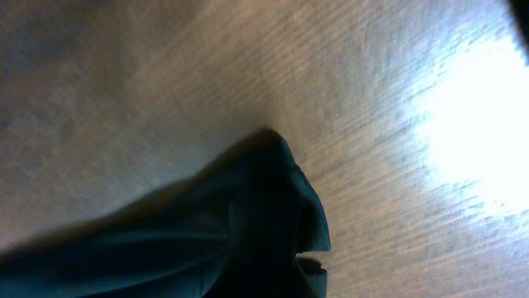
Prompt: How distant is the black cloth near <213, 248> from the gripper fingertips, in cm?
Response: 2.0

